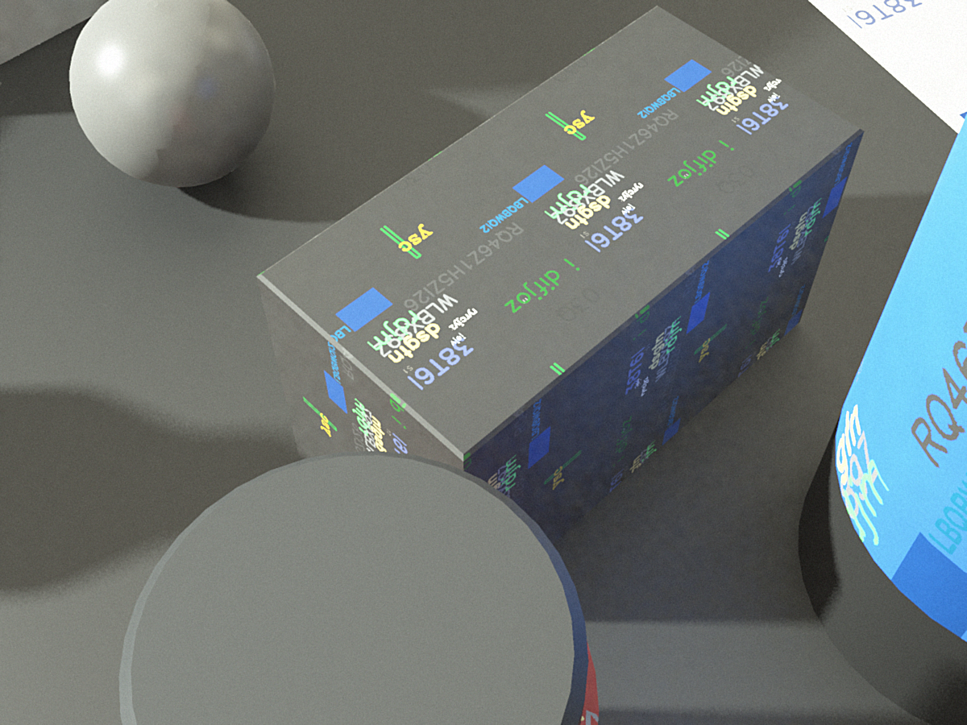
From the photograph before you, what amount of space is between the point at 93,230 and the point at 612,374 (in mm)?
177

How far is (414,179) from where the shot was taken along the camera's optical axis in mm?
267

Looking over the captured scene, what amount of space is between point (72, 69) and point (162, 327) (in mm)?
75

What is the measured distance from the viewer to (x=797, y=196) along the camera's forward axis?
27.1 centimetres

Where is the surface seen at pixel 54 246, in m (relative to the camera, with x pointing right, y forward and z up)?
(-0.123, 0.352, 0.033)

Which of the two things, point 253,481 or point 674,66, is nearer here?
point 253,481

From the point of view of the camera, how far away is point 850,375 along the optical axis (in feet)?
1.064

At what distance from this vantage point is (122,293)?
34.2 centimetres

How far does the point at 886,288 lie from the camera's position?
0.342 m

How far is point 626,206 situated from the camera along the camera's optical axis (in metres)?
0.262

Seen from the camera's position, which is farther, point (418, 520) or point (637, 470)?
point (637, 470)

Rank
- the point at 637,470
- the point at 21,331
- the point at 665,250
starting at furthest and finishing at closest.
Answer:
1. the point at 21,331
2. the point at 637,470
3. the point at 665,250

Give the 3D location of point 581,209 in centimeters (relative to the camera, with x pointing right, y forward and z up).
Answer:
(2.1, 26.2, 3.3)

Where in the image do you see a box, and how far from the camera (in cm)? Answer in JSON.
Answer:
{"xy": [566, 272], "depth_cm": 25.2}

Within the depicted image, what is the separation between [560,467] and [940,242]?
0.318 ft

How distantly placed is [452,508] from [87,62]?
0.211 m

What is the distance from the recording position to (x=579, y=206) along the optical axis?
262 mm

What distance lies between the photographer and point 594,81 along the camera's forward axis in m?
0.286
